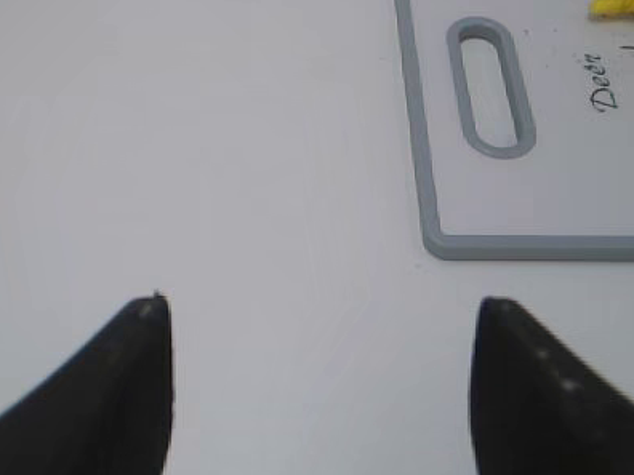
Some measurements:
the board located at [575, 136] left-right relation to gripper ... Right
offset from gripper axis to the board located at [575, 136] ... Right by 0.143 m, down by 0.072 m
